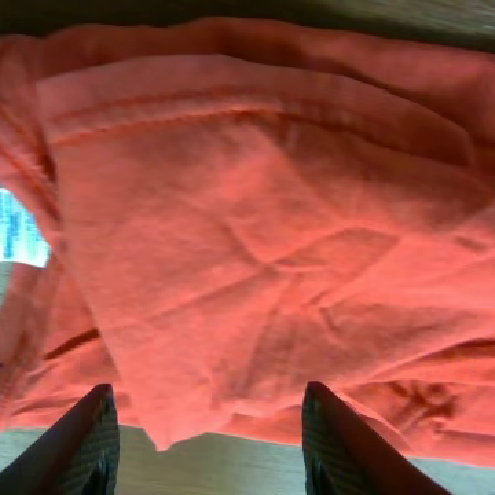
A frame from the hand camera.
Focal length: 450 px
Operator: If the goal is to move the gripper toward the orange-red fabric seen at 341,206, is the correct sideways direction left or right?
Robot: Right
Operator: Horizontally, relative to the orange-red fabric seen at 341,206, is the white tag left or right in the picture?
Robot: Left
